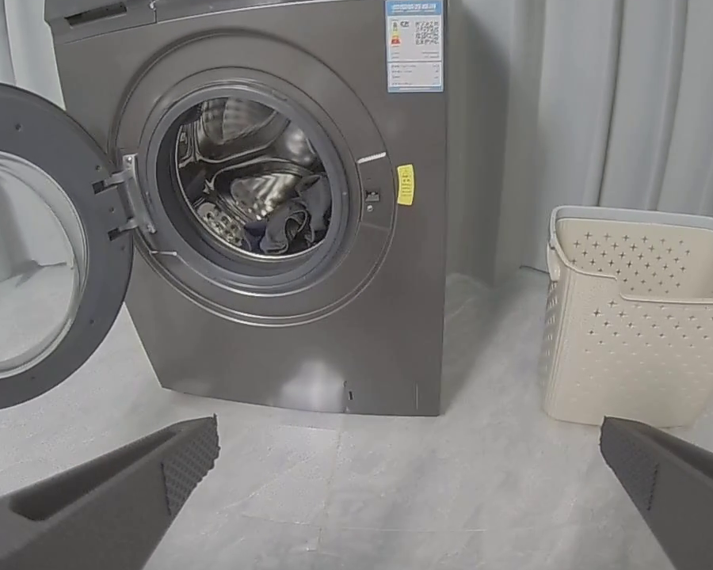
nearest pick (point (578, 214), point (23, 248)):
point (578, 214)
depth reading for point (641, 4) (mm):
693
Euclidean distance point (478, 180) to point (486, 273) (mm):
274
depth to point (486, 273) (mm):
1123
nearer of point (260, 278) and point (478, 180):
point (260, 278)
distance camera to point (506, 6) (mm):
745
